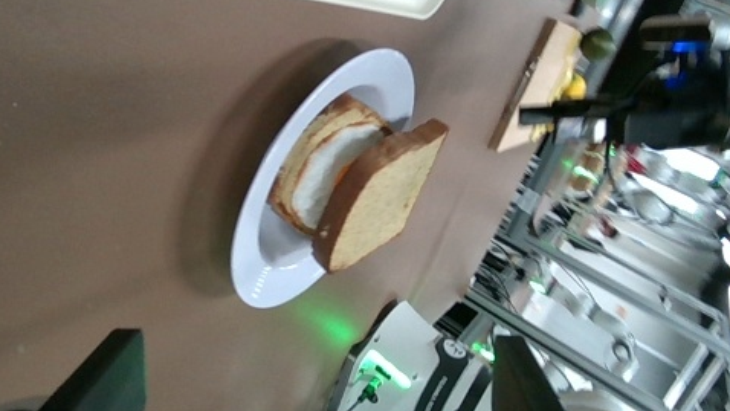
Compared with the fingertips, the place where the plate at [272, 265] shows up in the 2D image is higher.
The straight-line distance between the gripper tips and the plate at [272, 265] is 287 millimeters.
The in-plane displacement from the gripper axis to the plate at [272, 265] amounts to 54 millimeters left and 54 millimeters down.
